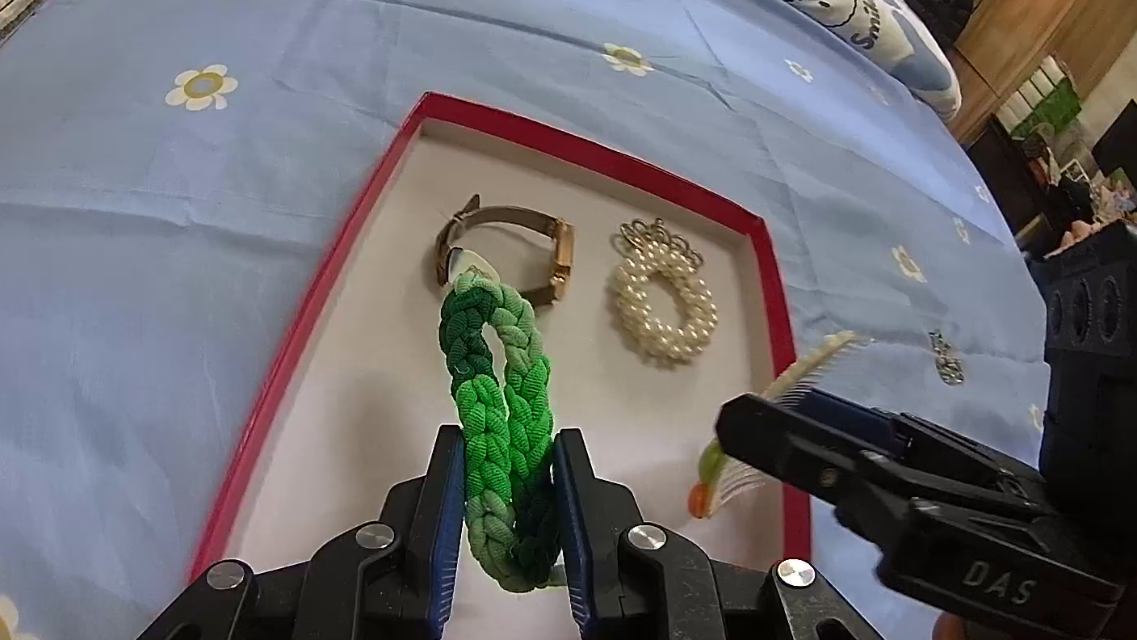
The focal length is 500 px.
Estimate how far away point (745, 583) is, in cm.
7.1
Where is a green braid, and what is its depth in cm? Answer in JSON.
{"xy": [511, 515], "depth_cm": 11.1}
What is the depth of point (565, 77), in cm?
32.5
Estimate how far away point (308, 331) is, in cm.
16.9
